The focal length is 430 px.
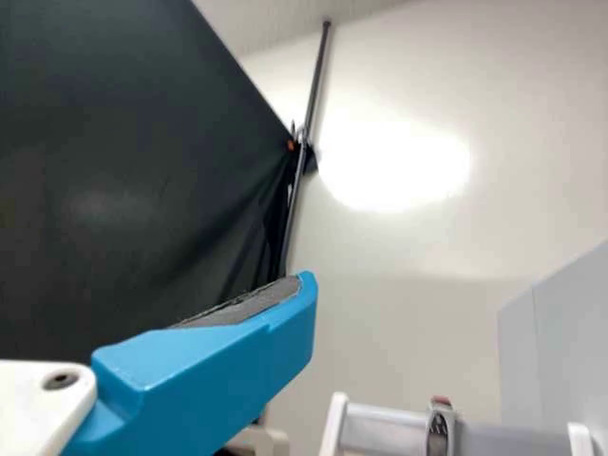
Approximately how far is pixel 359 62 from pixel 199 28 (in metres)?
0.440

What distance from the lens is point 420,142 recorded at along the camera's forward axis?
0.970m

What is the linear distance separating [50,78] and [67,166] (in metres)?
0.133

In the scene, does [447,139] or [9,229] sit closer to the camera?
[9,229]

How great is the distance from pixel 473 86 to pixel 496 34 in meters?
0.137

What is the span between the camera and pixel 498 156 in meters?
0.864

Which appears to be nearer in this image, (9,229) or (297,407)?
(9,229)

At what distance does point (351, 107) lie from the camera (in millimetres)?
1113

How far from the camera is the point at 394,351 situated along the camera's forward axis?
2.740 feet

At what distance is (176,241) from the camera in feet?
2.834

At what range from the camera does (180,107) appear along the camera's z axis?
87.2 cm

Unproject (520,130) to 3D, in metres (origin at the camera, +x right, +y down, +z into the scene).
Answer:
(0.431, -0.194, 0.860)

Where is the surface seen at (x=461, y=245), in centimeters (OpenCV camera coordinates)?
(30.5, 3.5, 83.5)

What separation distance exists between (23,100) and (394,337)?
0.741 metres

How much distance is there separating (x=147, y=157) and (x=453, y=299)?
0.632m

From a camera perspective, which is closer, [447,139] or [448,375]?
[448,375]

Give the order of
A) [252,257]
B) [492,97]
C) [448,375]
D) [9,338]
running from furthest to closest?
[252,257], [492,97], [448,375], [9,338]

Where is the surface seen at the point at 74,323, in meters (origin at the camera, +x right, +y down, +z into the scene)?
(-0.364, 0.152, 0.684)

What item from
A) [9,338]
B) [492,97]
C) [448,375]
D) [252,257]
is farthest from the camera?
[252,257]

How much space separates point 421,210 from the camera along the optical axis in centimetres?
90.5

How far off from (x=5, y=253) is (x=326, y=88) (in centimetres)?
86.7

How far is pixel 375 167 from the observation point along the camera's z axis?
100.9 cm

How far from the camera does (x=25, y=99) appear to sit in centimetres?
61.7
